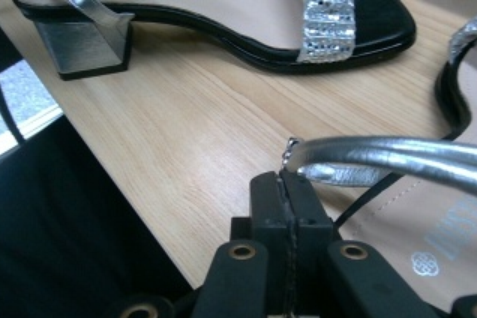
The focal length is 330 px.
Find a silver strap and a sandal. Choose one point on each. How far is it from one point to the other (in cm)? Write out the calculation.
Silver strap: at (320, 21), depth ≈ 17.9 cm
Sandal: at (344, 24), depth ≈ 18.1 cm
Offset in the image plane ≈ 1.4 cm
Depth offset = 18.1 - 17.9 = 0.2 cm
Total distance = sqrt(offset in the image plane^2 + depth offset^2) = sqrt(1.4^2 + 0.2^2) = 1.4 cm
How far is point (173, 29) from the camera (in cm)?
24.4
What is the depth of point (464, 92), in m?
0.163
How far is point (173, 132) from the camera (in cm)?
18.7
